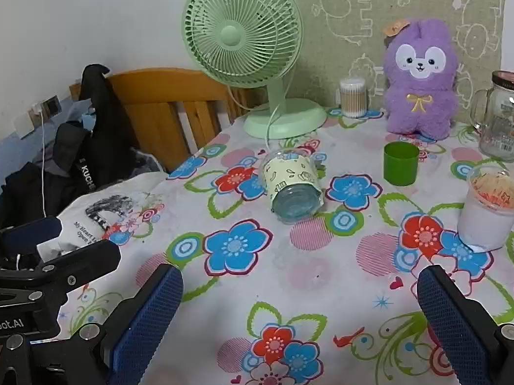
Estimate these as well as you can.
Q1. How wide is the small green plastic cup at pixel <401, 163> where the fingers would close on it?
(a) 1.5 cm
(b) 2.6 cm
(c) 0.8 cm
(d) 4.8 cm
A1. (d)

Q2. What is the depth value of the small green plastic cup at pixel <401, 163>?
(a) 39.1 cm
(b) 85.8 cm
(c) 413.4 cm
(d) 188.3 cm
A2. (a)

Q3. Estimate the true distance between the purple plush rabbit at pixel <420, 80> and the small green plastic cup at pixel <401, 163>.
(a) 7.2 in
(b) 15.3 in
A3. (a)

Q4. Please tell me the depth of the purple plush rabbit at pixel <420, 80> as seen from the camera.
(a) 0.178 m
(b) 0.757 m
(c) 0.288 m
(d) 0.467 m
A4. (d)

